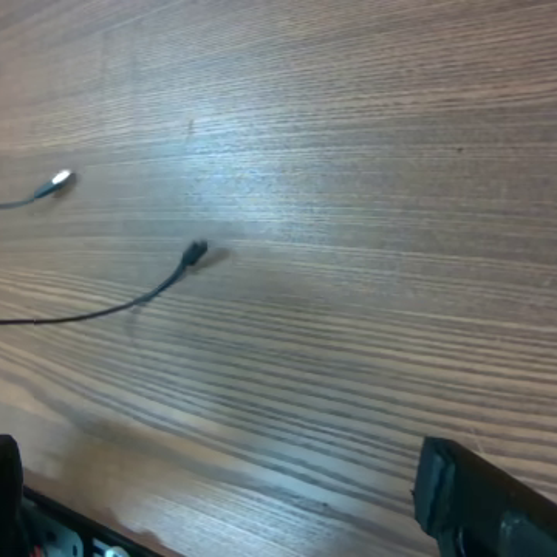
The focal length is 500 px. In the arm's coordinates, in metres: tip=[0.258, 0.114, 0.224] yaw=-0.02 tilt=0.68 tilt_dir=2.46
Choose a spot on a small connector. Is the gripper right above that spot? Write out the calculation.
Small connector: pixel (195, 249)
Spot straight below the gripper: (446, 328)
Error right in the picture ≈ -0.184 m
Error up in the picture ≈ 0.047 m
Picture right, in the arm's axes = (cos(yaw), sin(yaw)) = (cos(-0.02), sin(-0.02)) = (1.000, -0.020)
Picture up, in the arm's axes = (-sin(yaw), cos(yaw)) = (0.020, 1.000)
Move = error right · picture right + error up · picture up = -0.184 · (1.000, -0.020) + 0.047 · (0.020, 1.000) = (-0.183, 0.051) m
Goal = tip + move = (0.258, 0.114) + (-0.183, 0.051) = (0.075, 0.165) m
Distance to move = √((-0.183)² + 0.051²) = 0.190 m
Lined up (within 0.02 m)? 0.190 ≥ 0.02, so no
